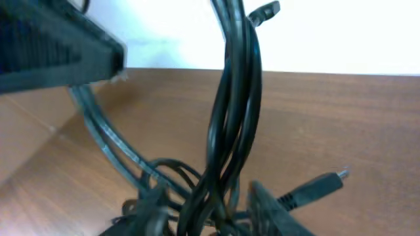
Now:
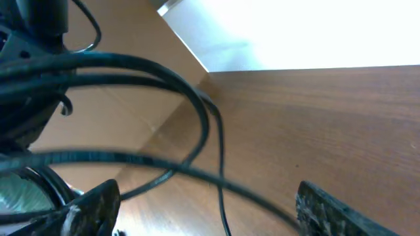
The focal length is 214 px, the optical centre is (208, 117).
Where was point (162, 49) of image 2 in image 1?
hidden
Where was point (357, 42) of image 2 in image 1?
[262, 50]
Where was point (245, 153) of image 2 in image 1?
[168, 148]
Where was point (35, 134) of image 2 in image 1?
moved
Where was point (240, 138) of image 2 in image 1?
[162, 134]
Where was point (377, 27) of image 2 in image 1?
[275, 40]
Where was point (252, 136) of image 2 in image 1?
[175, 131]
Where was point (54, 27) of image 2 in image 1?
moved
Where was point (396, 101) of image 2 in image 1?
[288, 99]
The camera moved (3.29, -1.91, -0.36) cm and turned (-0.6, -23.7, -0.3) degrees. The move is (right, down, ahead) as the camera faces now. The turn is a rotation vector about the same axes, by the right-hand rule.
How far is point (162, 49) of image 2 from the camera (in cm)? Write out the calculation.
Same point in image 1: hidden, so can't triangulate
Depth by eye: about 101.5 cm
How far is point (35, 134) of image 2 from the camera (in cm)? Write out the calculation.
Same point in image 1: it moved, so can't triangulate
Depth by eye: about 16.8 cm
